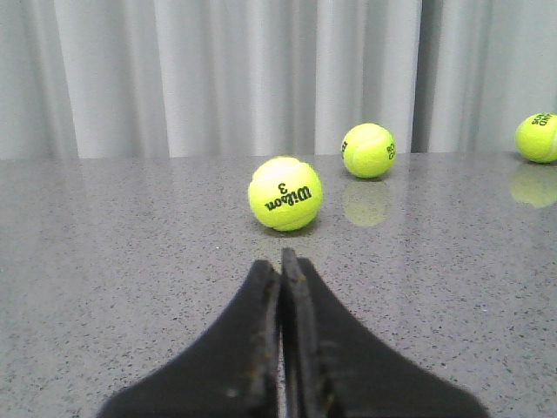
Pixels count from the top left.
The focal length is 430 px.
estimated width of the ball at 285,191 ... 2.6in
